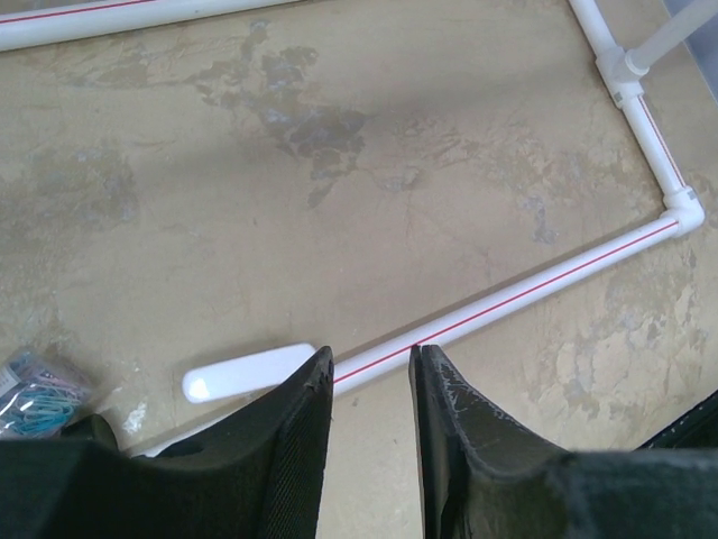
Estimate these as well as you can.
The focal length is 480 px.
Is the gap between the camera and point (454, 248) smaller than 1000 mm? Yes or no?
Yes
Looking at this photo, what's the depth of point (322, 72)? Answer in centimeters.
The camera is 50.0 cm from point (322, 72).
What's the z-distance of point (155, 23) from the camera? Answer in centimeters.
Looks like 47.1 cm.
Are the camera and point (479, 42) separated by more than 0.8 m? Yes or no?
No
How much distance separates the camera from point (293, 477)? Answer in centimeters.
It's roughly 8.7 cm from the lens.
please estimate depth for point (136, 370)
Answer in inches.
Close to 16.1 in.
